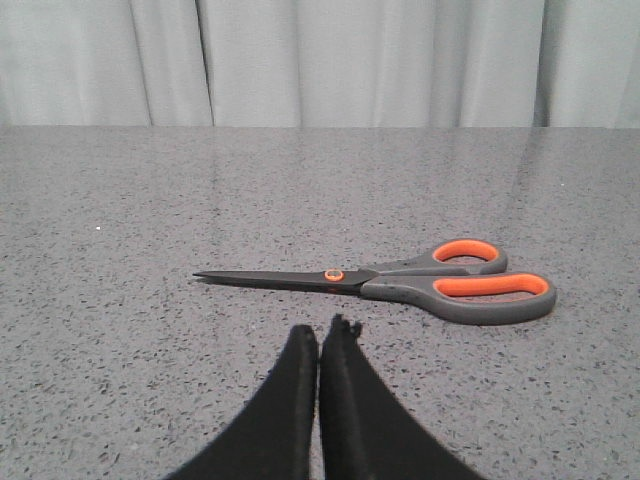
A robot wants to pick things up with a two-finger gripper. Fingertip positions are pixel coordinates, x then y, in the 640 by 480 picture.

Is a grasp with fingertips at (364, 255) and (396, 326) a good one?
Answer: Yes

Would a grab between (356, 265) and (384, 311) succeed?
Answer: Yes

